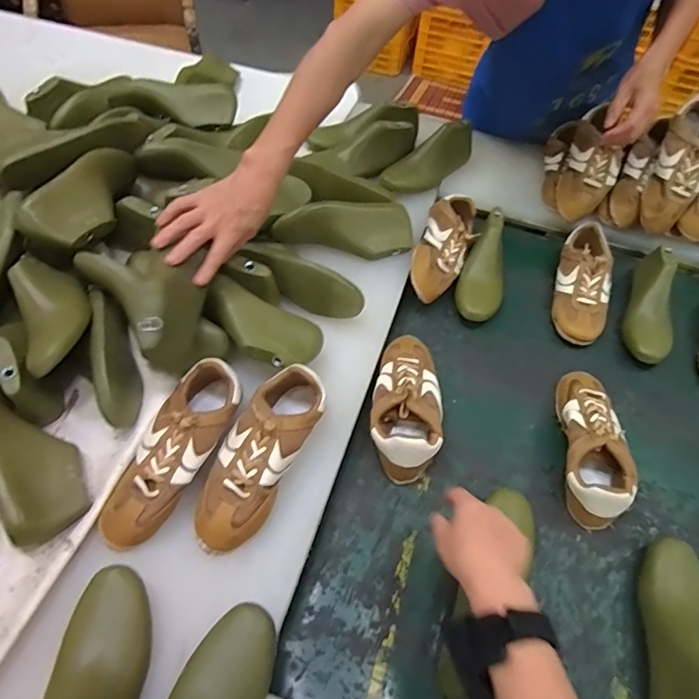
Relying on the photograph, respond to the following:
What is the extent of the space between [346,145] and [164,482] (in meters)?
0.692

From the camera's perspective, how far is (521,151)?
1027mm

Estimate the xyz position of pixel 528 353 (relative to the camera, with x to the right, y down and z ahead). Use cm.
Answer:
(29.2, 0.7, 78.8)

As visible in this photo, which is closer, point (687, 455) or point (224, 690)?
point (224, 690)

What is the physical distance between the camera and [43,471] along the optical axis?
0.530 m

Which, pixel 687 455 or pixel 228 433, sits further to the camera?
pixel 687 455

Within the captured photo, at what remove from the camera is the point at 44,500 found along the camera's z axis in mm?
518

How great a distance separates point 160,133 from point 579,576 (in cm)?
93.9

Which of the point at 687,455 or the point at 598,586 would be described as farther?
the point at 687,455

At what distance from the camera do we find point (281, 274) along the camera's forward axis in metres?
0.683

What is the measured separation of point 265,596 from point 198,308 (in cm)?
35.4

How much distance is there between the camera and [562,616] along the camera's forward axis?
56.0cm

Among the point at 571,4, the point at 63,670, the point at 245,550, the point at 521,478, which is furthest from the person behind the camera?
the point at 571,4

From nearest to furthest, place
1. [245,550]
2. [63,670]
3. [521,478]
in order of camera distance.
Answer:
[63,670]
[245,550]
[521,478]

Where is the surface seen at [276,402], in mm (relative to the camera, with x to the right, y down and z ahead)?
(-97, 71, 644)

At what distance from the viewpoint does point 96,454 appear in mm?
594

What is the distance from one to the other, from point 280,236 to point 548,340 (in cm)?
47.8

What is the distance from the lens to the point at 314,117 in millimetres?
679

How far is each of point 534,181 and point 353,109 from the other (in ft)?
1.431

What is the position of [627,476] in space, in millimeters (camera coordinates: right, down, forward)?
(353, 161, 612)

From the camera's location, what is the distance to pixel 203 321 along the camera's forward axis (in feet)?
2.102

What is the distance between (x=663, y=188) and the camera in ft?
2.727

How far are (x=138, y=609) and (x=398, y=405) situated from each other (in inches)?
14.72
